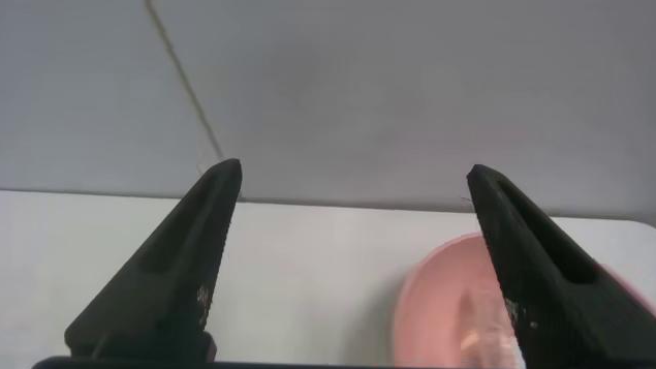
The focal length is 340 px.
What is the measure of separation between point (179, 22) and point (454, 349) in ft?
0.901

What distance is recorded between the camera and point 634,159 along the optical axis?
25.1cm

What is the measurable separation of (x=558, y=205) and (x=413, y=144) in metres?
0.157

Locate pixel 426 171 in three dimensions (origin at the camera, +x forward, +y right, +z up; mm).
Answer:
(280, 82, 11)

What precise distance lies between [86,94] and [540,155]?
0.345 metres

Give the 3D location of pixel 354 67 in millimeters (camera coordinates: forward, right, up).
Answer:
(209, 17, 72)

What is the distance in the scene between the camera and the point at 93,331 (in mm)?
63

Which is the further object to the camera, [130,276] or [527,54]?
[527,54]

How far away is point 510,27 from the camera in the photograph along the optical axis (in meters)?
0.181

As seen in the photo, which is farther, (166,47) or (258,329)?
(258,329)

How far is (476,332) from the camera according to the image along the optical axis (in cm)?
23.7

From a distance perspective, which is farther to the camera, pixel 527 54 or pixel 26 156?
pixel 26 156

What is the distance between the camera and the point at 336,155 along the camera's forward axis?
0.901 ft

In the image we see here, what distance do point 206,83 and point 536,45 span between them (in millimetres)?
204

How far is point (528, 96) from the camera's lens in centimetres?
21.4

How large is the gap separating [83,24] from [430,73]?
214mm

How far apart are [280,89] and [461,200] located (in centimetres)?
19.0

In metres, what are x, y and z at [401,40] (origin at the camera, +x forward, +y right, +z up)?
(0.193, 0.042, 0.082)

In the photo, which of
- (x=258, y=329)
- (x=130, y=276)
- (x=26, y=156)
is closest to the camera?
(x=130, y=276)

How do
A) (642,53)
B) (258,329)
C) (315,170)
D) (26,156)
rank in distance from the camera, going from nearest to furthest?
(642,53) → (258,329) → (315,170) → (26,156)

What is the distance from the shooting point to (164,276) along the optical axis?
0.249 feet

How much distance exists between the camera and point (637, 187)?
276mm

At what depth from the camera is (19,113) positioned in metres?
0.270
